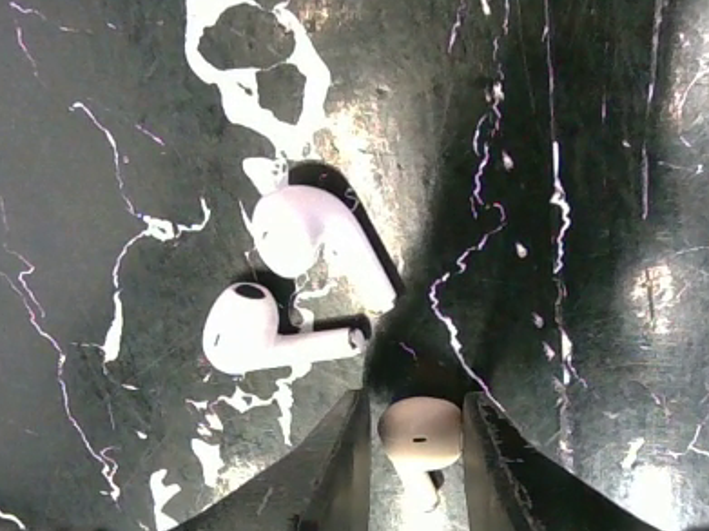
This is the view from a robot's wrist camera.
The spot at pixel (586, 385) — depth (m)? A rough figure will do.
0.14 metres, roughly.
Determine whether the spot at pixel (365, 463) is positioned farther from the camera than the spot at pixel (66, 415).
no
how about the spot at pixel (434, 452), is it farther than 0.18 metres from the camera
no
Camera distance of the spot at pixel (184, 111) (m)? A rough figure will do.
Its depth is about 0.14 metres.
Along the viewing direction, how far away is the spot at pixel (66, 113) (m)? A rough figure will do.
The camera is 0.15 metres from the spot at pixel (66, 113).
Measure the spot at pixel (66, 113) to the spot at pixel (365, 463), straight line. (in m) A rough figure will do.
0.09 metres or so.
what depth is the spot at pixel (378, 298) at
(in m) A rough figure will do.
Around 0.14 metres.
